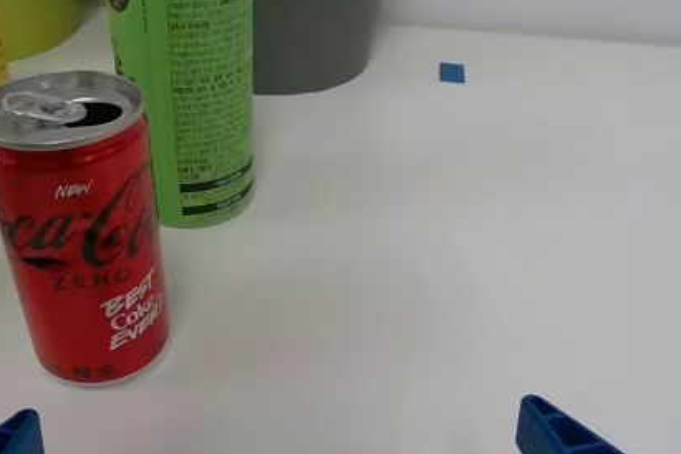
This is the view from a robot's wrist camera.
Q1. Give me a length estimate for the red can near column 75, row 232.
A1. 11.1 cm.

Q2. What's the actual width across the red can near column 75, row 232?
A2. 5.0 cm.

